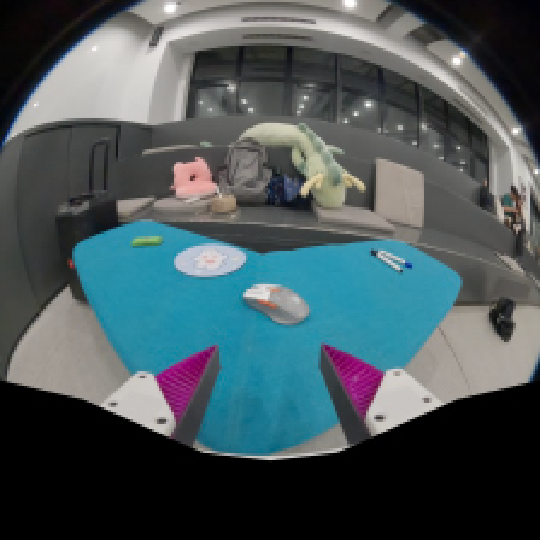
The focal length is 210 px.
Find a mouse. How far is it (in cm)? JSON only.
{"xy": [283, 304], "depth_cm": 35.3}
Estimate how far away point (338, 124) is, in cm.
157.6
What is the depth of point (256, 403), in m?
0.221
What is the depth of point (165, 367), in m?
0.248
